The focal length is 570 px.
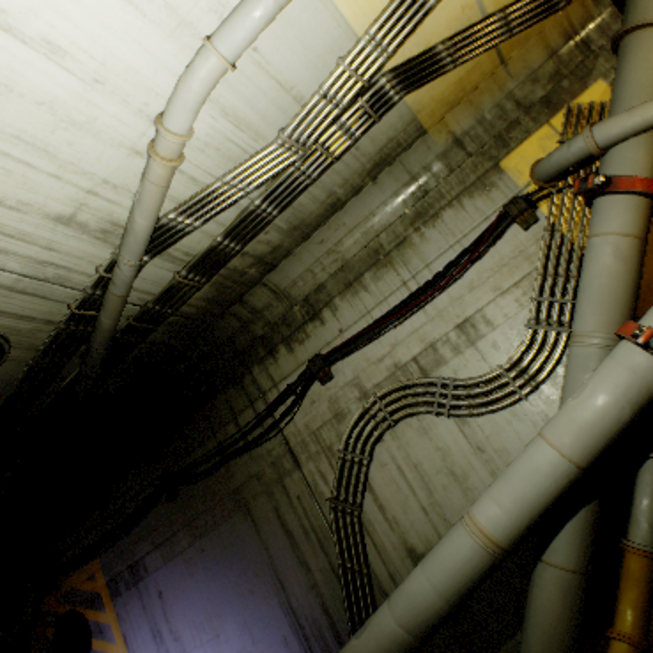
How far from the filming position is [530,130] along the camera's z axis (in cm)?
660

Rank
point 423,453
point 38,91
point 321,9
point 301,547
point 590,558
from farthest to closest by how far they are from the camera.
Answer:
point 301,547
point 423,453
point 590,558
point 321,9
point 38,91

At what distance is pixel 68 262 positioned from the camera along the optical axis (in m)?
5.53

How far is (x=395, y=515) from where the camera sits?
657 centimetres

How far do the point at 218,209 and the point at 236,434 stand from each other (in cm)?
338

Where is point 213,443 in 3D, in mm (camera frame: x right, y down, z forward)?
(-1637, 1670, 7980)

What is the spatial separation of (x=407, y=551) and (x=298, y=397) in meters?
2.25

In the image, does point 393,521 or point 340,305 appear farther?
point 340,305

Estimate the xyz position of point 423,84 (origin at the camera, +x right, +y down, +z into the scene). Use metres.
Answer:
(0.97, -2.47, 5.88)

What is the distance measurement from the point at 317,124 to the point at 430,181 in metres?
2.04

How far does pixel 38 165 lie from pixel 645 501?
5757 millimetres

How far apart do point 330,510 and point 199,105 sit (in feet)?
15.7

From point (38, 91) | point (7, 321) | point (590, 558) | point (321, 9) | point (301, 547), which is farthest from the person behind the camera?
point (301, 547)

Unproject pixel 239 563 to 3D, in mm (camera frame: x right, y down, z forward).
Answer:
(-1172, 3154, 7440)

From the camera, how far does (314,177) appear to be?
20.4 feet

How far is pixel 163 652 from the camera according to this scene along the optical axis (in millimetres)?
7782

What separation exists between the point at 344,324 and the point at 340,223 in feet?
4.25

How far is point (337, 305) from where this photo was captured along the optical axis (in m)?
7.40

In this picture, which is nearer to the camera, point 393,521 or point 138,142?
point 138,142

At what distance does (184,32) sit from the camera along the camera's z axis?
4.26 m

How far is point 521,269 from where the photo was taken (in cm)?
638

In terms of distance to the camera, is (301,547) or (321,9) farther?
(301,547)

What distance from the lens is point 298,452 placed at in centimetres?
731
